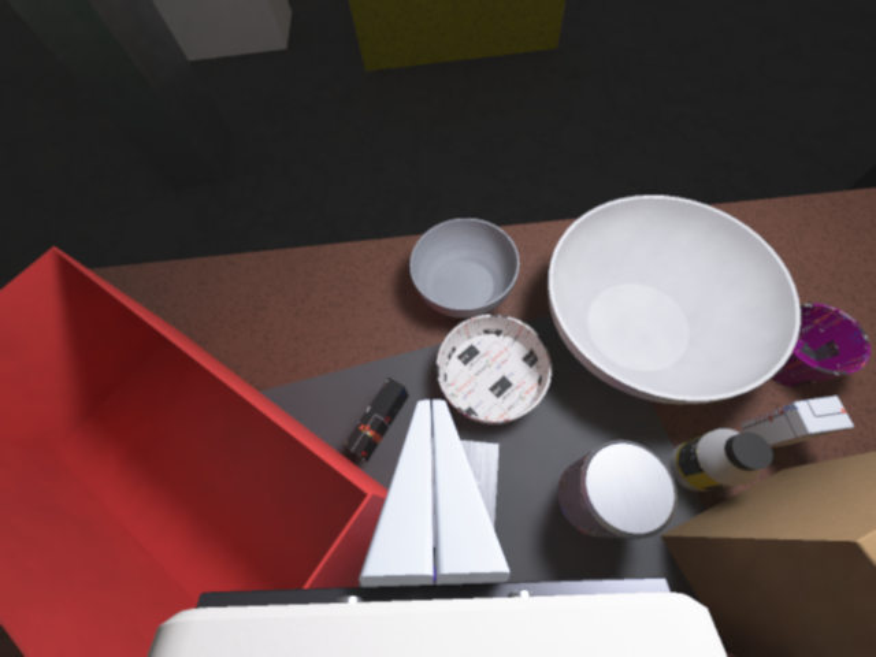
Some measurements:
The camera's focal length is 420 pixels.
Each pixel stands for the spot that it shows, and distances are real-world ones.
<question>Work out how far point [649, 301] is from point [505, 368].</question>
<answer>About 197 millimeters</answer>
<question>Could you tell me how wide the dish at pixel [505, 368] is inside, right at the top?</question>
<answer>About 118 millimeters</answer>
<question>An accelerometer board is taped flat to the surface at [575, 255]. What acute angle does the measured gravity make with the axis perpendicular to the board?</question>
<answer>About 61°</answer>
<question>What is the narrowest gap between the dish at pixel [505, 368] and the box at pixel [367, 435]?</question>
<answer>About 38 millimeters</answer>
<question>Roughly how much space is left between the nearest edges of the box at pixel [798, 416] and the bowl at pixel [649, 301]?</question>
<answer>About 29 millimeters</answer>
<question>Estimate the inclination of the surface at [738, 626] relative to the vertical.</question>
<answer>About 0°</answer>
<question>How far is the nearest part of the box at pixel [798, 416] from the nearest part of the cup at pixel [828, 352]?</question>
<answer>About 35 millimeters</answer>
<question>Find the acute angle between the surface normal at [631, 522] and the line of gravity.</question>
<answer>About 0°</answer>
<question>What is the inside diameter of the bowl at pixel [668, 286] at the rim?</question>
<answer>About 228 millimeters</answer>
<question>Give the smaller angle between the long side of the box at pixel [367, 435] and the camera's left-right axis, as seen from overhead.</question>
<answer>About 59°</answer>
